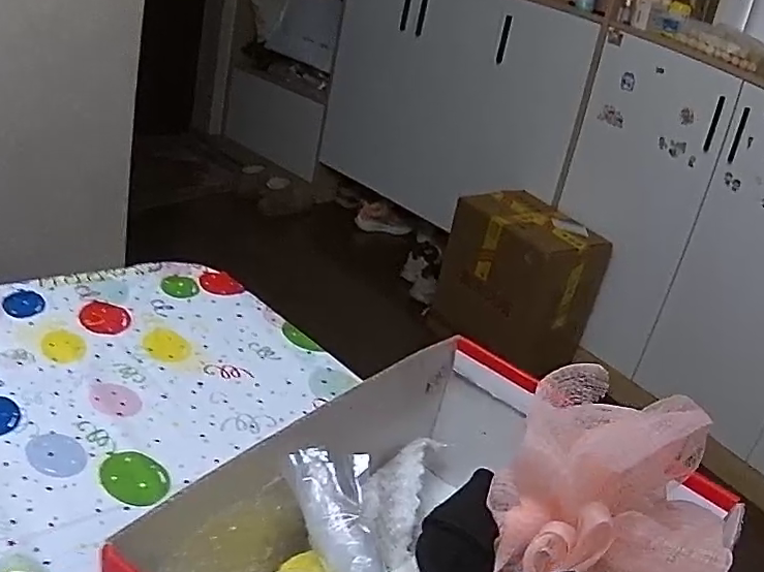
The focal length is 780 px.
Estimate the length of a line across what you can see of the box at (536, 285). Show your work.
Real size ≈ 41.0 cm
Endpoints: (445, 252), (592, 306)
Size in the image = √((592 - 445)² + (306 - 252)²) = 157 px
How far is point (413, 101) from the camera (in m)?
2.268
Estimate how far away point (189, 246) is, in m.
2.366
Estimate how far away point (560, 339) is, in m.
1.935
